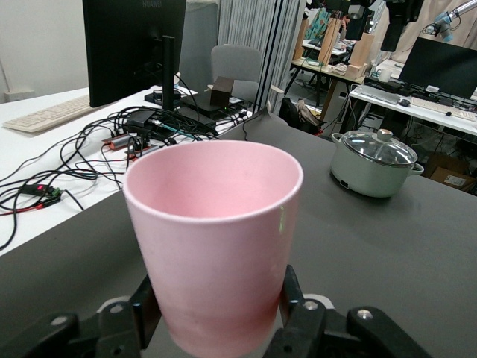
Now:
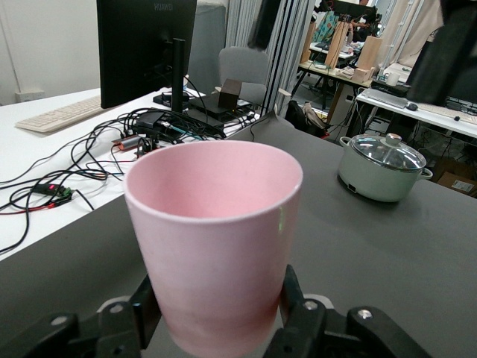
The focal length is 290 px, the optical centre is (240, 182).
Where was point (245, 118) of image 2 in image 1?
[237, 116]
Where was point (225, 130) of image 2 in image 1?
[217, 127]
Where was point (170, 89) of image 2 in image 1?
[161, 88]
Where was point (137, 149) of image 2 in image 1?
[127, 148]
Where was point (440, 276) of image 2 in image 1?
[432, 270]
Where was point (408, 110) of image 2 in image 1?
[401, 105]
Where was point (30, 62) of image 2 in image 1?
[19, 61]
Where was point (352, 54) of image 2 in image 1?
[344, 50]
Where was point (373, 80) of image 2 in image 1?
[366, 76]
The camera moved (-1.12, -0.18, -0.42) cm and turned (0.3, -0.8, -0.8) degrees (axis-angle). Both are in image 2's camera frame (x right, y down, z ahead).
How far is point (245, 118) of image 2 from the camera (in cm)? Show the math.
In image 1: (237, 116)
Lens distortion: small
Without the rotation = (237, 116) rotated by (-0.3, 0.8, 0.8) degrees = (242, 118)
Shift in x = 242 − 245 = -3 px, too small to triangulate
Estimated depth ≈ 128.6 cm
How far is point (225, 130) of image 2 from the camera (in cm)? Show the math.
In image 1: (217, 127)
Lens distortion: small
Without the rotation = (217, 127) rotated by (-0.3, 0.8, 0.8) degrees = (222, 128)
Shift in x = 222 − 225 = -3 px, too small to triangulate
Estimated depth ≈ 118.4 cm
